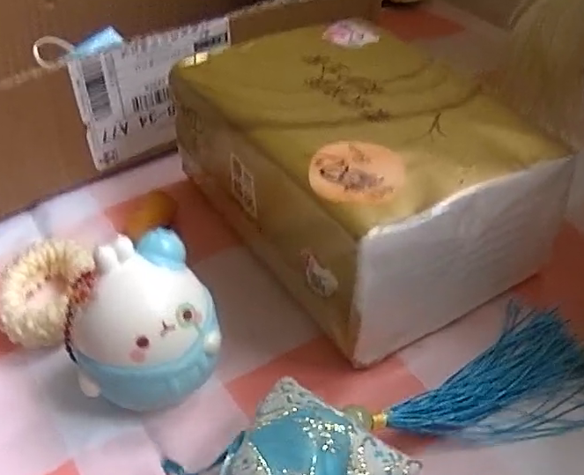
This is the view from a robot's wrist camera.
> how far apart the cream scrunchie @ 38,293 and the bunny toy @ 148,324
Report lengths in mm. Roughly is fine.
72
> How far is the bunny toy @ 148,324 from me, looking through this camera? Report lengths in mm. Roughly is fine.
181
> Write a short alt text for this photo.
A gold-wrapped pack, a round white and blue toy and a blue-tasselled ornament on a checked cloth.
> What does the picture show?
A checked surface holds a gold package, a small white animal figure in blue, a cream ring-shaped scrunchie and a glittery blue ornament with a tassel, with a labelled brown box behind them.
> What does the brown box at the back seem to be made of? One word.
Cardboard
